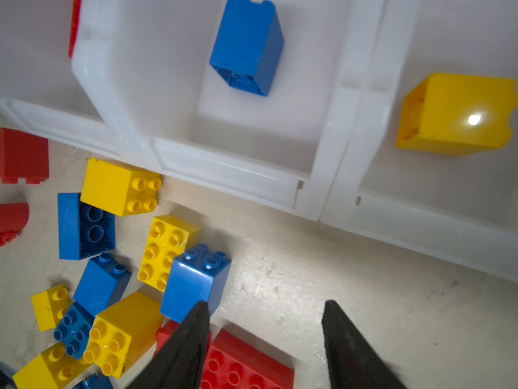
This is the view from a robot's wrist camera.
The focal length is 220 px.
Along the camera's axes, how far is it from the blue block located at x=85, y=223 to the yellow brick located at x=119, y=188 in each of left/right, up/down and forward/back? 0.039 meters to the right, 0.026 meters up and 0.018 meters back
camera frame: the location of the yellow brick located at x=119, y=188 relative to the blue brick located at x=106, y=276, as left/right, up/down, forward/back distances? 0.026 meters to the right, 0.067 meters up and 0.023 meters back
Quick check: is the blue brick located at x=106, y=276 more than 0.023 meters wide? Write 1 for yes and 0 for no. 1
